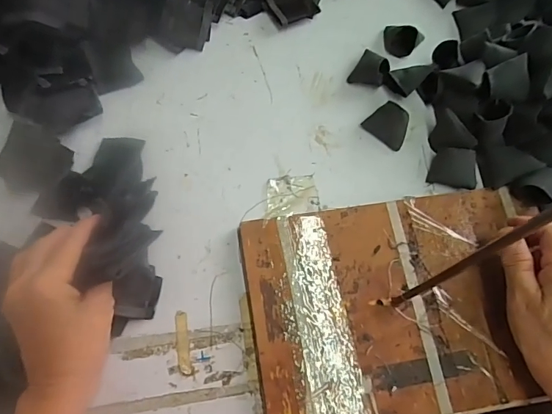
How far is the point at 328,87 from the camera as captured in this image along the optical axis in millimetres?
434

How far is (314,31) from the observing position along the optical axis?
457mm

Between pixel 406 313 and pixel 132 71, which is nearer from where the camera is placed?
pixel 406 313

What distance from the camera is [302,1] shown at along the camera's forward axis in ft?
1.493

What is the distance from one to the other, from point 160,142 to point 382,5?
0.300 metres

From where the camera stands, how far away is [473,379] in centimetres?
32.9

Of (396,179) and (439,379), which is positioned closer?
(439,379)

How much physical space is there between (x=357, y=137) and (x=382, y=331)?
0.609 ft

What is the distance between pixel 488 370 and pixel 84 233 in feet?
1.089

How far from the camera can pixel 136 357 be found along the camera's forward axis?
335 millimetres

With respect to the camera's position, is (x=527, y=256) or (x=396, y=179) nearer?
(x=527, y=256)

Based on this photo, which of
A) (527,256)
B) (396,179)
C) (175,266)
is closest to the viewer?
(527,256)

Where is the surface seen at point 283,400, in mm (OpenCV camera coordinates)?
(6, 147, 319)

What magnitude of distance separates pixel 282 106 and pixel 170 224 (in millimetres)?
163

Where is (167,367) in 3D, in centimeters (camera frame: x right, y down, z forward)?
(-8.6, 12.8, 33.4)

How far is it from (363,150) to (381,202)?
62 mm

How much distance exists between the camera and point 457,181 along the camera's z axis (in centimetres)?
39.4

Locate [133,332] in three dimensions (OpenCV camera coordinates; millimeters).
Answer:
(-116, 102, 340)

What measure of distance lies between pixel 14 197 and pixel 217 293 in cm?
20.2

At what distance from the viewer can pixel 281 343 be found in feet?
1.089

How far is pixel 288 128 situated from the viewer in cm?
41.5

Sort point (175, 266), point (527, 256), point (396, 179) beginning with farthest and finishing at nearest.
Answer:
point (396, 179)
point (175, 266)
point (527, 256)

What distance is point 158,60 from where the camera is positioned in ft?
1.419
